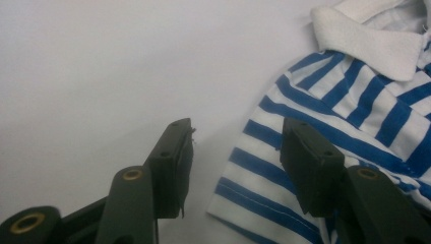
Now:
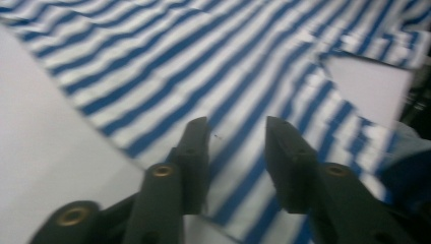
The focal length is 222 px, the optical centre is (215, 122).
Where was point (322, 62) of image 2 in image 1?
out of view
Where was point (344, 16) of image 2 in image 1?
out of view
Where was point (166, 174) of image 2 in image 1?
on the gripper
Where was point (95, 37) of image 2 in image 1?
out of view
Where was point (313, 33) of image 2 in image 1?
out of view
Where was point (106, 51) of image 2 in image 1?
out of view
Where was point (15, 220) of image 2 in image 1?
out of view
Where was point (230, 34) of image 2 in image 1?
out of view
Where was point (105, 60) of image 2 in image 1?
out of view
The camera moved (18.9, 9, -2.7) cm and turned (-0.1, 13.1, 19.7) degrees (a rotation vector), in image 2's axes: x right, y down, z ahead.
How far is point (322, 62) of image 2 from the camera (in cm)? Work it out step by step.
In image 1: out of view, so can't triangulate
Depth by eye ≈ 18.1 cm
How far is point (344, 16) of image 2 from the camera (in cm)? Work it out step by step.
In image 1: out of view, so can't triangulate
Depth by eye ≈ 21.8 cm
